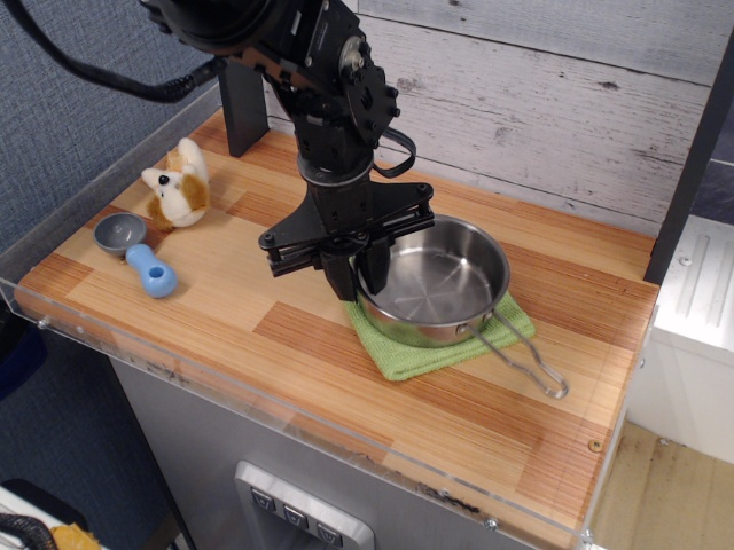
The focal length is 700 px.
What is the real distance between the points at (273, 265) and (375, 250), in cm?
6.0
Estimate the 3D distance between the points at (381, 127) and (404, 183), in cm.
6.4
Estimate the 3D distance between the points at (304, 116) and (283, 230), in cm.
8.3
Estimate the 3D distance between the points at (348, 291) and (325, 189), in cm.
9.3
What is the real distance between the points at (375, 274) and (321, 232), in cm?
5.2
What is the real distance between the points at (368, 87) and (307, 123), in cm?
3.5
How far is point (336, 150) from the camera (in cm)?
33.9
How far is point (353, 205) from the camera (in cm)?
37.6
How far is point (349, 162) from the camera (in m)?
0.344
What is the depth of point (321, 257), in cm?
39.8
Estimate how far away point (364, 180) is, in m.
0.365
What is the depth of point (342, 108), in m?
0.331
